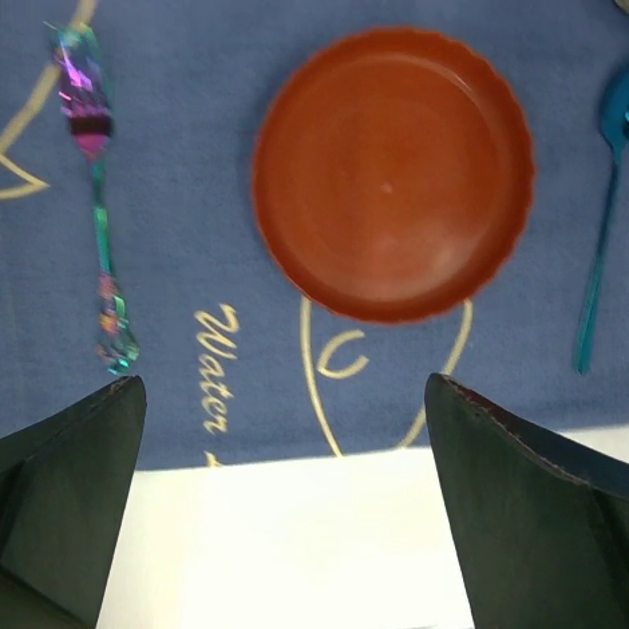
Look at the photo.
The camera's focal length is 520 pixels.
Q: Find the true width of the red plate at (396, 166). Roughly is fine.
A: Maybe 7 inches.
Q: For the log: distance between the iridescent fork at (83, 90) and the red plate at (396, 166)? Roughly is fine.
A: Best guess: 8 inches.
